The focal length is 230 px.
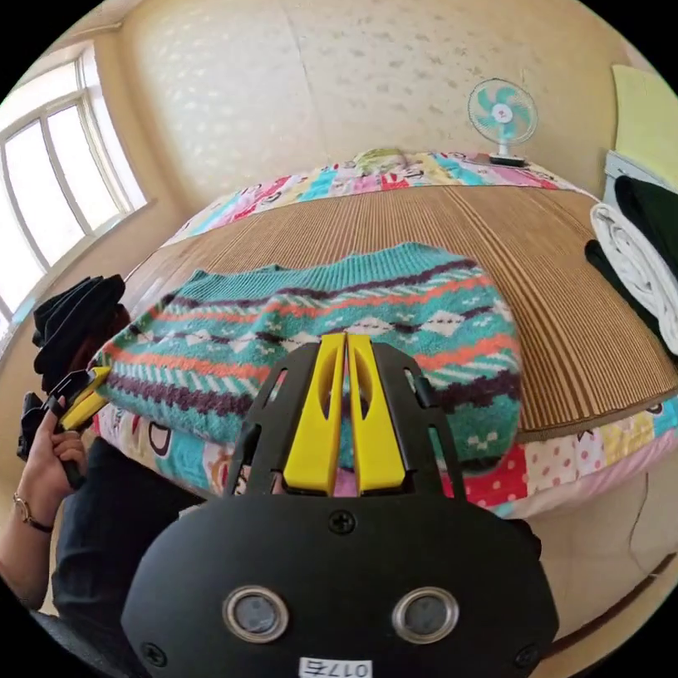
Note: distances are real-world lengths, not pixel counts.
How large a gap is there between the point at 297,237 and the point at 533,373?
587mm

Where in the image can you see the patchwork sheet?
(599, 450)

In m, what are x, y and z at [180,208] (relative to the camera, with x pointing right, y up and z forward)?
(-1.365, 1.120, 1.556)

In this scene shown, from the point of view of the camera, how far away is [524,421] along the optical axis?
18.4 cm

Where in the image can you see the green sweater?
(333, 326)

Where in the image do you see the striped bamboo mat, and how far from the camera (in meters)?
(475, 227), 0.458 meters

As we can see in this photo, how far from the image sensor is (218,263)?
1.976 feet

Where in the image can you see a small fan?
(501, 116)

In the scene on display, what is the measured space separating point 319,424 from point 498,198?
0.843 m

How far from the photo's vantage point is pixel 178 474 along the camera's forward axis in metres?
0.246

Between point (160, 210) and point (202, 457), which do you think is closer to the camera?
point (202, 457)

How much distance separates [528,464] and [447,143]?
171.6 centimetres

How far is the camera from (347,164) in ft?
3.998

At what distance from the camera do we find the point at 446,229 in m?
0.469

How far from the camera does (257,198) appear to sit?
3.654ft

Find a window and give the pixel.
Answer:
[17,209]

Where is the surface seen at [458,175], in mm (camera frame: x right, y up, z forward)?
(506, 697, 773)

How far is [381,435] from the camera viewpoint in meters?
0.070

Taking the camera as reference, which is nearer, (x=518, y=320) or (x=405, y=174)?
(x=518, y=320)

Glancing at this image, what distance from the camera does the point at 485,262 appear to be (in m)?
0.367

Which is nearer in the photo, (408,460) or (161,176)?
(408,460)

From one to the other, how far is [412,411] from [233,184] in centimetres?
203.5
